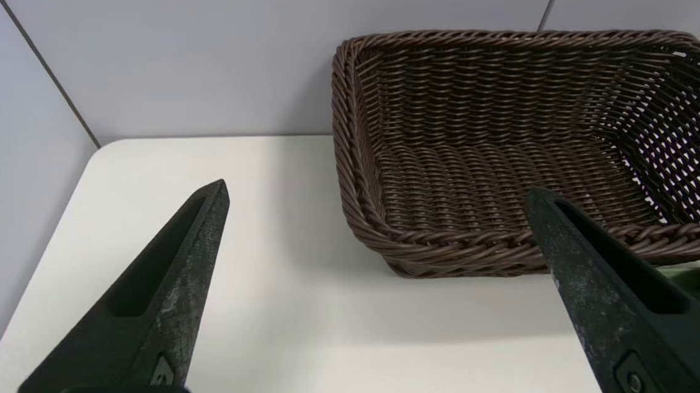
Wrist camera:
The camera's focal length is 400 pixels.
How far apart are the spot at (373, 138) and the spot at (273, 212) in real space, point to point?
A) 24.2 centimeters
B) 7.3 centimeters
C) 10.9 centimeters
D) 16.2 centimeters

C)

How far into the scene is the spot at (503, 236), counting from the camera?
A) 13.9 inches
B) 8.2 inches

B)

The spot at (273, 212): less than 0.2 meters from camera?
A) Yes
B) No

B)

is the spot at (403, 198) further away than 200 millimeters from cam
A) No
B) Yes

B)

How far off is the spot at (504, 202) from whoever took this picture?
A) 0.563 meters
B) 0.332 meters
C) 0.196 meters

B)

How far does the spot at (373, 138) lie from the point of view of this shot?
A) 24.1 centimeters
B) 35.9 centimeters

B)

